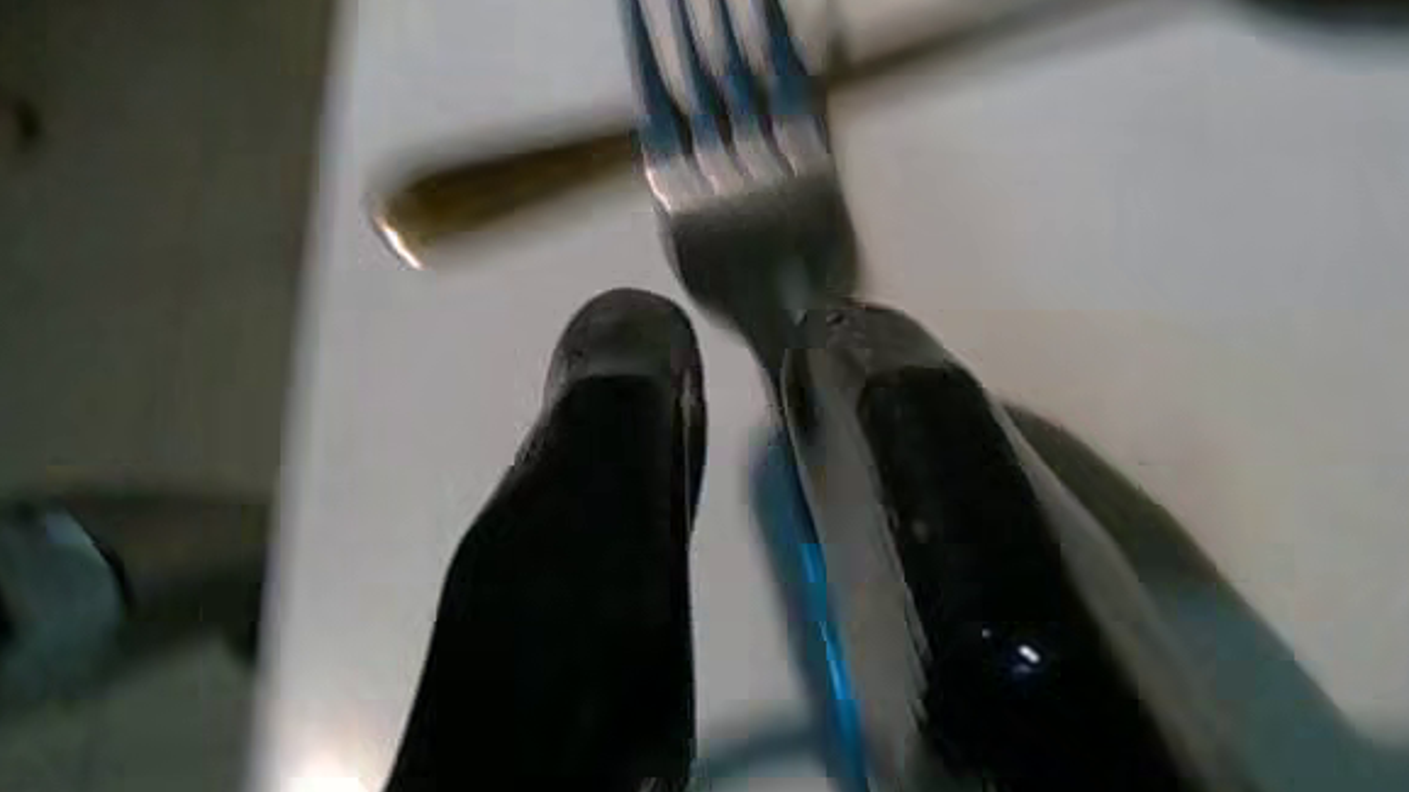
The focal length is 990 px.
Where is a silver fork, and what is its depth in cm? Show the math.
Position in the image: (744, 174)
Edge pixels: (648, 174), (828, 133)
Apparent span = √((828 − 648)² + (174 − 133)²) = 185 px
Physical span ≈ 2.6 cm
Depth = focal length × physical span / apparent span = 990 × 2.6 / 185 = 13.9 cm
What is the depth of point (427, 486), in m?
0.129
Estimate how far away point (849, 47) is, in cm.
14.7
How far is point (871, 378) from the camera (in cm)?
7.9
